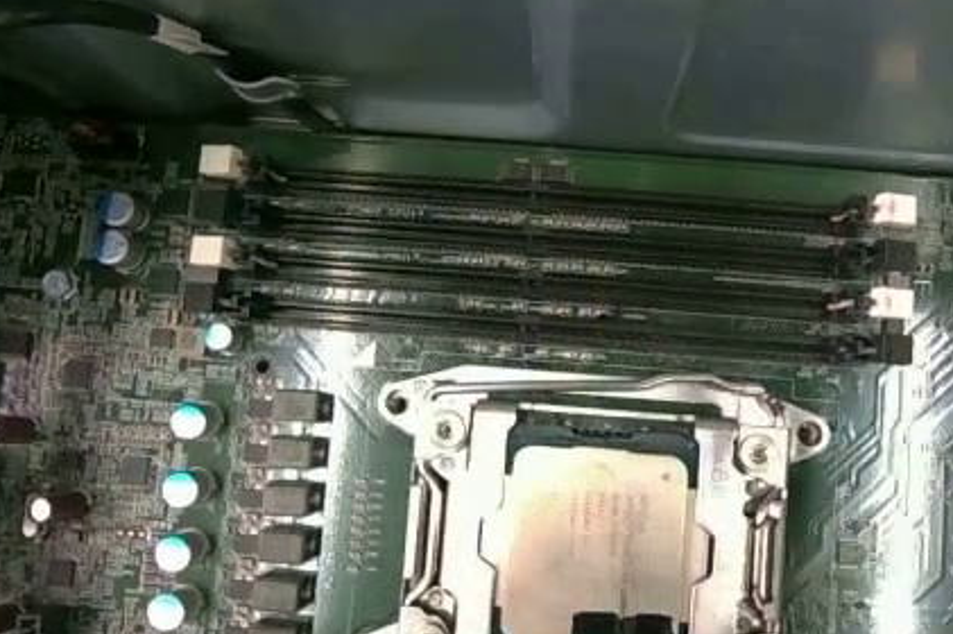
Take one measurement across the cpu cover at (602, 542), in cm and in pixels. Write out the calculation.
Physical size ≈ 8.2 cm
Edges: (406, 535), (781, 550)
Size in the image = √((781 − 406)² + (550 − 535)²) = 375 px
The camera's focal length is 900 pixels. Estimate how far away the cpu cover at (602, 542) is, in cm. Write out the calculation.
Depth = focal length × physical size / size in the image = 900 × 8.2 / 375 = 19.7 cm
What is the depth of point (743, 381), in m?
0.20
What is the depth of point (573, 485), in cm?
19.6
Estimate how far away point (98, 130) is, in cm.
20.1
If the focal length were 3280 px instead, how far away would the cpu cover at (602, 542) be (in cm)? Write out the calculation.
Depth = focal length × physical size / size in the image = 3280 × 8.2 / 375 = 71.7 cm
